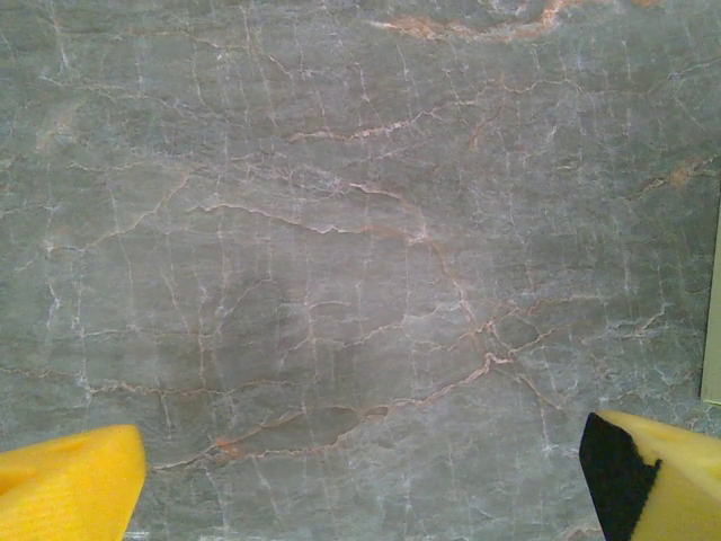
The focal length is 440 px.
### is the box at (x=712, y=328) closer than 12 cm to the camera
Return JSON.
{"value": false}

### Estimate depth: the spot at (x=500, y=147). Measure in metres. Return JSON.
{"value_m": 0.218}

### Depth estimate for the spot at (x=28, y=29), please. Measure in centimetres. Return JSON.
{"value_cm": 17.5}

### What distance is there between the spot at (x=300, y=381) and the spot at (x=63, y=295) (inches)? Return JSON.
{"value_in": 3.9}

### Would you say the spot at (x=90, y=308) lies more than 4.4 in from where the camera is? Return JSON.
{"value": true}

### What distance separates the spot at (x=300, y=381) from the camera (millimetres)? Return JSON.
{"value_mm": 189}

